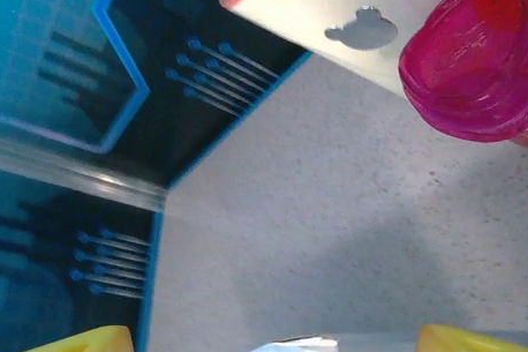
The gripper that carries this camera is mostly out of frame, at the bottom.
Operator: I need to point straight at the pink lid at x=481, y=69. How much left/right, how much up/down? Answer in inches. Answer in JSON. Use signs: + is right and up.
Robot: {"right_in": 4.3, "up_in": 0.8}
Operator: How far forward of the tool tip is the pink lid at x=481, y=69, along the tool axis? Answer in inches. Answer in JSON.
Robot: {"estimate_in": 6.5}
